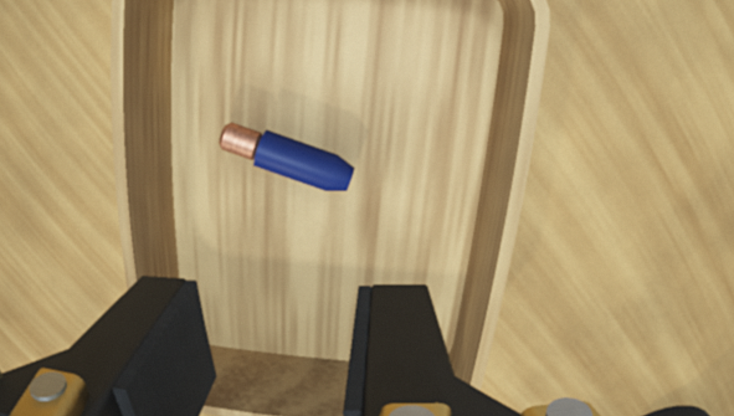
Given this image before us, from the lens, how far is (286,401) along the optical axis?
18.3cm

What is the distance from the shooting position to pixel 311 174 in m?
0.167

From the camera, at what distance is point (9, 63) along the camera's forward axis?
17.0 centimetres

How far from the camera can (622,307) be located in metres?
0.203

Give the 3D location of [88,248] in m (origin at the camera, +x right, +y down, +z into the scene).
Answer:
(-0.120, 0.019, 0.199)

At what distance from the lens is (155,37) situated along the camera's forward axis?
0.151m

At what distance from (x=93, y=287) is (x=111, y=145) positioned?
0.068 metres

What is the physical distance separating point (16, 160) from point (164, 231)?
82 mm

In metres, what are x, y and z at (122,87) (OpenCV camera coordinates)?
(-0.071, -0.034, 0.134)

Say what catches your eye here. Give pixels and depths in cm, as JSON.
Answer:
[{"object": "tray", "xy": [347, 92], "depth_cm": 17.0}, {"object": "plug", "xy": [288, 158], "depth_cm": 16.6}]

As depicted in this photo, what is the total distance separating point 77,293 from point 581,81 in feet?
0.753

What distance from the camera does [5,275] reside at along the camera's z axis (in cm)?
20.7

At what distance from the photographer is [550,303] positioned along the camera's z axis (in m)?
0.202

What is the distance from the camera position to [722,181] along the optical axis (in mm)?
181
